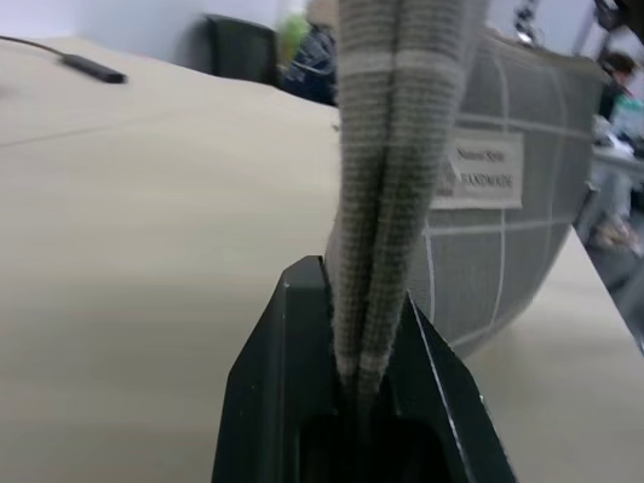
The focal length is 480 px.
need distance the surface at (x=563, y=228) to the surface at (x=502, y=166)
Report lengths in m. approx 0.056 metres
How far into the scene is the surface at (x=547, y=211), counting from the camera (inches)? The surface at (x=547, y=211) sits about 6.7 inches away.
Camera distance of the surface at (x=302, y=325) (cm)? Approximately 6.7 centimetres.
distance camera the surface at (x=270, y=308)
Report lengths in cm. 7.2 centimetres.
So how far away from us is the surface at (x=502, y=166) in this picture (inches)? About 5.8 inches from the camera.
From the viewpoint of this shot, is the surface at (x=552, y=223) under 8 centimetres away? Nope
